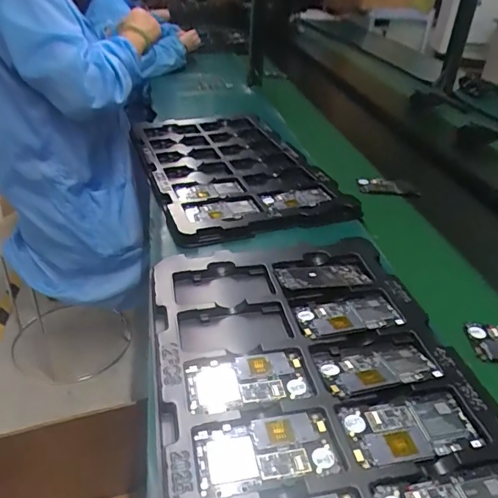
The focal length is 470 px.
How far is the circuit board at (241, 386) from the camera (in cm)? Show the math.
Edge pixels: (186, 391), (305, 371)
Real span ≈ 12.9 cm
Span in pixels = √((305 - 186)² + (391 - 371)²) = 121 px
Depth = focal length × real span / span in pixels = 470 × 12.9 / 121 = 50.1 cm
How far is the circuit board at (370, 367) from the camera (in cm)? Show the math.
Edge pixels: (322, 377), (436, 364)
Real span ≈ 12.5 cm
Span in pixels = √((436 - 322)² + (377 - 364)²) = 115 px
Depth = focal length × real span / span in pixels = 470 × 12.5 / 115 = 51.1 cm
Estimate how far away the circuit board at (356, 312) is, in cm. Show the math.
Edge pixels: (298, 323), (395, 308)
Real span ≈ 12.2 cm
Span in pixels = √((395 - 298)² + (323 - 308)²) = 98 px
Depth = focal length × real span / span in pixels = 470 × 12.2 / 98 = 58.5 cm
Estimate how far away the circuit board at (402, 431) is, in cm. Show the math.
Edge pixels: (349, 439), (469, 421)
Real span ≈ 11.7 cm
Span in pixels = √((469 - 349)² + (439 - 421)²) = 121 px
Depth = focal length × real span / span in pixels = 470 × 11.7 / 121 = 45.4 cm
